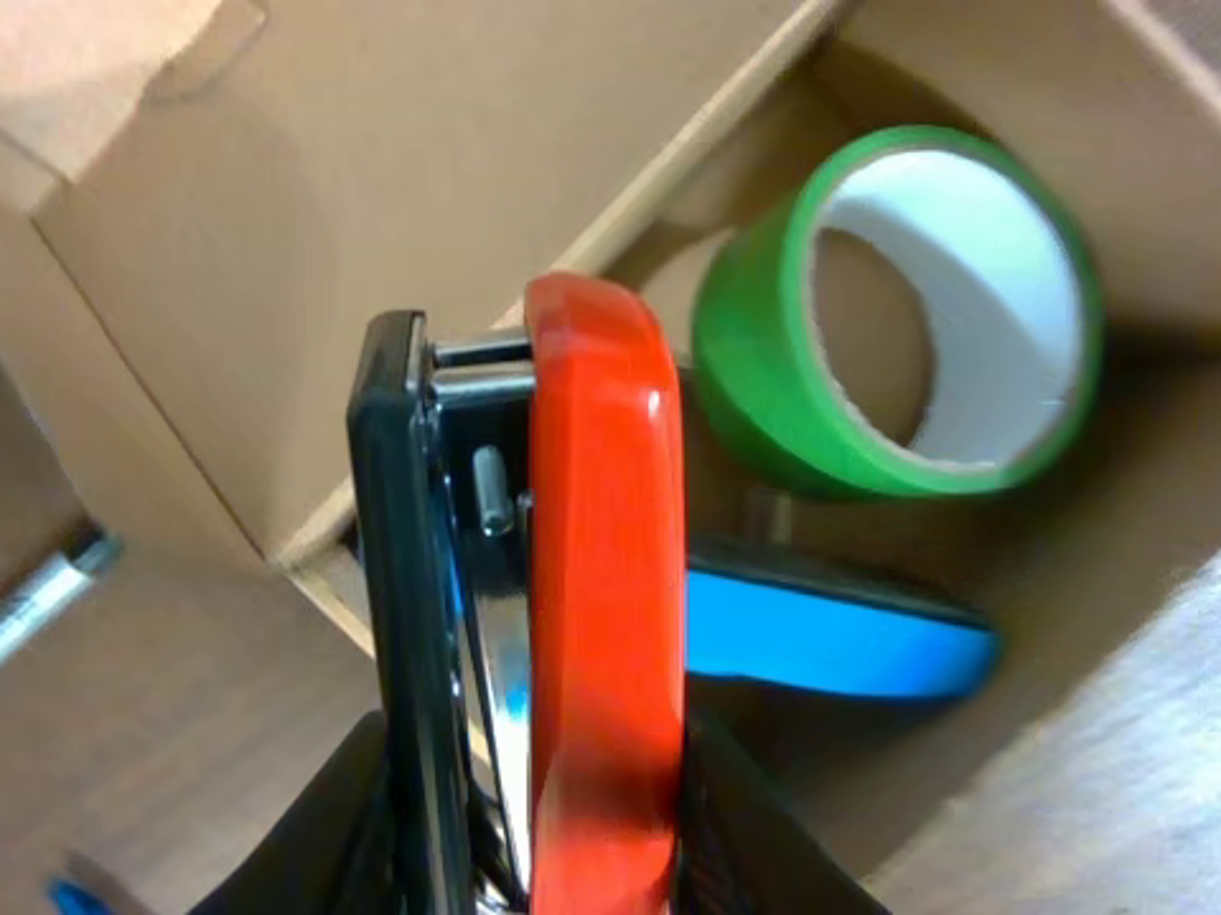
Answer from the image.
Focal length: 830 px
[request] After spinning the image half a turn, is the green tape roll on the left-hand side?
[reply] yes
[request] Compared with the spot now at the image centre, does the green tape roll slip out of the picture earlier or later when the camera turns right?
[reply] later
